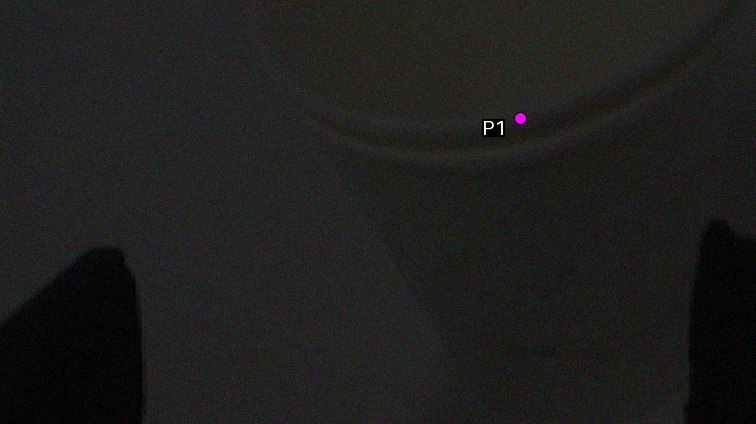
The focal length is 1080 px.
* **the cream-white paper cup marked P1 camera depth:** 132 mm
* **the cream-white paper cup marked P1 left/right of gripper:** right
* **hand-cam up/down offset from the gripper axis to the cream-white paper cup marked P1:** up: 14 mm
